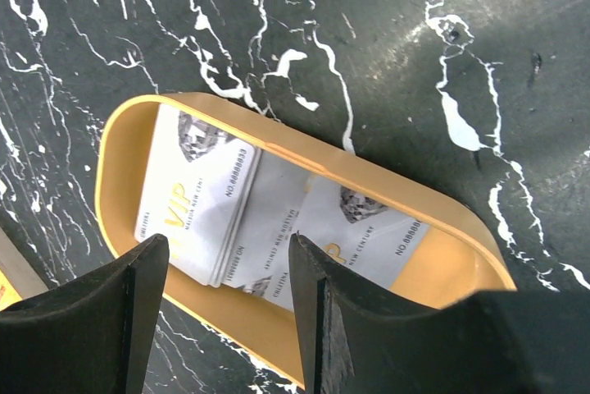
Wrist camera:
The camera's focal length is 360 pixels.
**Question:** The tan tray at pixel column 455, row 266: left or right of the hand?
**Answer:** right

